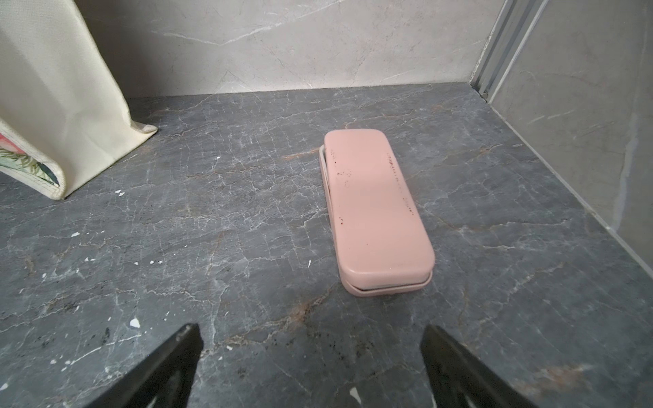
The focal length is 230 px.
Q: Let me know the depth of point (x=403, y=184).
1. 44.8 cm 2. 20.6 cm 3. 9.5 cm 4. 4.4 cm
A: 2. 20.6 cm
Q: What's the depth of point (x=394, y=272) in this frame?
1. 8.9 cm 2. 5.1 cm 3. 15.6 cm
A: 3. 15.6 cm
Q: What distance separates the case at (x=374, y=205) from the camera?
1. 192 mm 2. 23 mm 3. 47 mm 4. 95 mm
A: 1. 192 mm
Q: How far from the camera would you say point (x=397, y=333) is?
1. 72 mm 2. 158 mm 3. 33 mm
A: 2. 158 mm
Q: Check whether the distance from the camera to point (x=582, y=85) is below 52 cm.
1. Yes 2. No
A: 1. Yes
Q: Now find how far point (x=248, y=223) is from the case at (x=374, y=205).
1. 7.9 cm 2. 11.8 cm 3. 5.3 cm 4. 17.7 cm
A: 2. 11.8 cm
